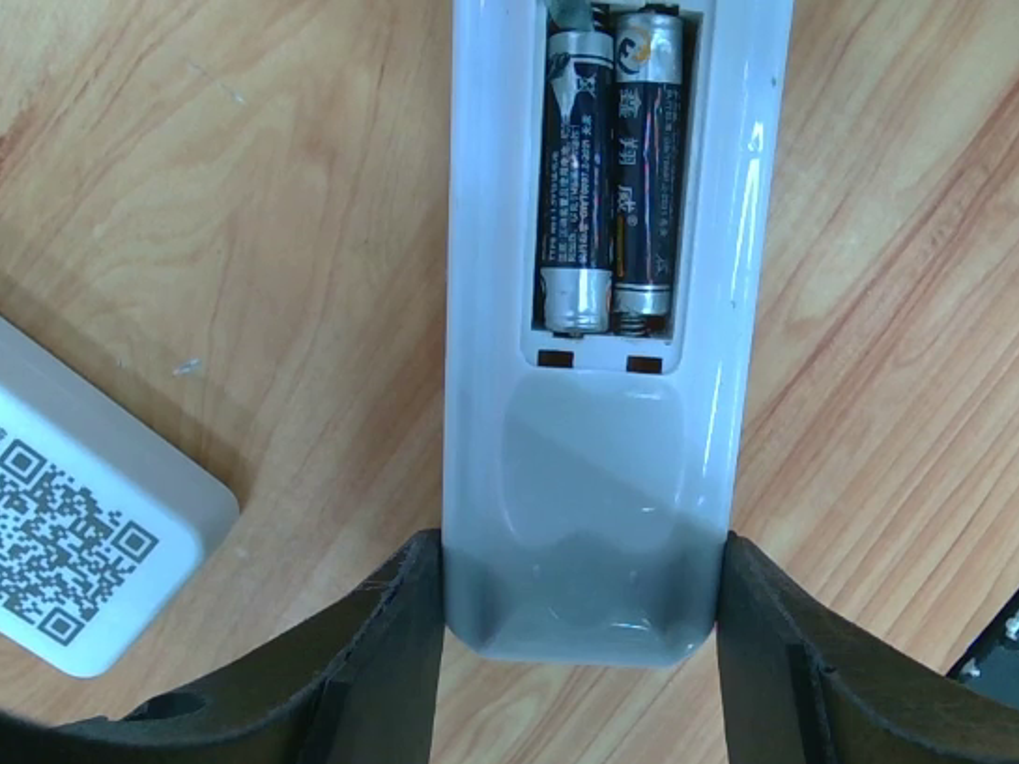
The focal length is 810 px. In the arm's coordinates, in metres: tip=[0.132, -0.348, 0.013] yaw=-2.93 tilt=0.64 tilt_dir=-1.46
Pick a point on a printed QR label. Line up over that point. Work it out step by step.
Printed QR label: at (38, 546)
Spot straight below the gripper: (582, 550)
Offset right in the picture ≈ -0.085 m
Offset up in the picture ≈ 0.009 m
Picture right, in the arm's axes = (cos(yaw), sin(yaw)) = (cos(-2.93), sin(-2.93)) = (-0.978, -0.210)
Picture up, in the arm's axes = (-sin(yaw), cos(yaw)) = (0.210, -0.978)
Move = offset right × picture right + offset up × picture up = -0.085 × (-0.978, -0.210) + 0.009 × (0.210, -0.978) = (0.085, 0.009) m
Target = tip + move = (0.132, -0.348) + (0.085, 0.009) = (0.217, -0.339) m
Distance to move = √(0.085² + 0.009²) = 0.085 m
Lined up before the move (within 0.02 m)? 0.085 ≥ 0.02, so no
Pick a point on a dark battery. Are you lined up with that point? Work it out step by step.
Dark battery: at (578, 94)
Spot straight below the gripper: (582, 550)
Offset right in the picture ≈ -0.002 m
Offset up in the picture ≈ 0.076 m
Picture right, in the arm's axes = (cos(yaw), sin(yaw)) = (cos(-2.93), sin(-2.93)) = (-0.978, -0.210)
Picture up, in the arm's axes = (-sin(yaw), cos(yaw)) = (0.210, -0.978)
Move = offset right × picture right + offset up × picture up = -0.002 × (-0.978, -0.210) + 0.076 × (0.210, -0.978) = (0.018, -0.074) m
Target = tip + move = (0.132, -0.348) + (0.018, -0.074) = (0.150, -0.422) m
Distance to move = √(0.018² + (-0.074)²) = 0.076 m
Lined up (within 0.02 m)? 0.076 ≥ 0.02, so no
